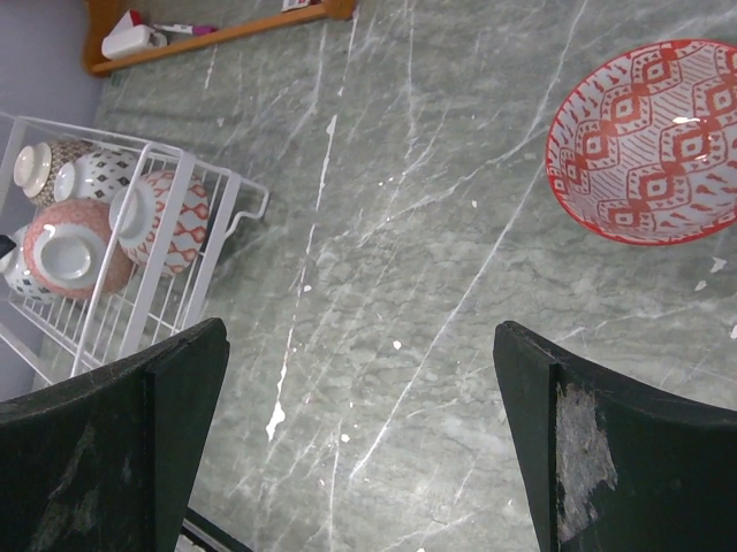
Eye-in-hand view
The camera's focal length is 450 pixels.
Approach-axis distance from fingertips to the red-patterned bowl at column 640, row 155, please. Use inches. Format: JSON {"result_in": 6.5}
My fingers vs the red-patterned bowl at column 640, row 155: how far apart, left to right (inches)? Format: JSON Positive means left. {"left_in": -6.9}
